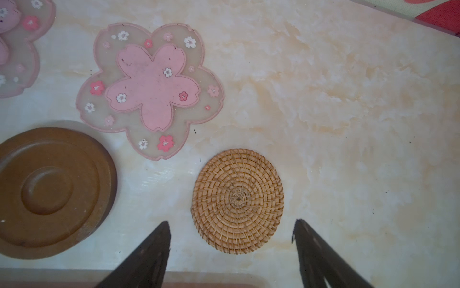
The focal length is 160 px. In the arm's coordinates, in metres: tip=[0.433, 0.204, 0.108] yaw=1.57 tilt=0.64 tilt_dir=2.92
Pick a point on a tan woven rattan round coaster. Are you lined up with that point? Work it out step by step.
Tan woven rattan round coaster: at (237, 201)
Spot straight below the gripper: (217, 199)
Offset right in the image ≈ 0.023 m
Offset up in the image ≈ -0.004 m
Image right, in the arm's axes = (cos(yaw), sin(yaw)) = (cos(1.57), sin(1.57)) = (0.001, 1.000)
Image up, in the arm's axes = (-sin(yaw), cos(yaw)) = (-1.000, 0.001)
Move = offset right × image right + offset up × image up = 0.023 × (0.001, 1.000) + (-0.004) × (-1.000, 0.001) = (0.004, 0.023) m
New position = tip + move = (0.433, 0.204) + (0.004, 0.023) = (0.437, 0.227) m
Length of the move = √(0.004² + 0.023²) = 0.023 m
Lined up (within 0.02 m)? 0.023 ≥ 0.02, so no
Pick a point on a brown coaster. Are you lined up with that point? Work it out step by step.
Brown coaster: at (58, 172)
Spot straight below the gripper: (217, 199)
Offset right in the image ≈ -0.153 m
Offset up in the image ≈ 0.029 m
Image right, in the arm's axes = (cos(yaw), sin(yaw)) = (cos(1.57), sin(1.57)) = (0.001, 1.000)
Image up, in the arm's axes = (-sin(yaw), cos(yaw)) = (-1.000, 0.001)
Move = offset right × image right + offset up × image up = -0.153 × (0.001, 1.000) + 0.029 × (-1.000, 0.001) = (-0.029, -0.153) m
New position = tip + move = (0.433, 0.204) + (-0.029, -0.153) = (0.404, 0.051) m
Length of the move = √((-0.029)² + (-0.153)²) = 0.156 m
Lined up (within 0.02 m)? 0.156 ≥ 0.02, so no
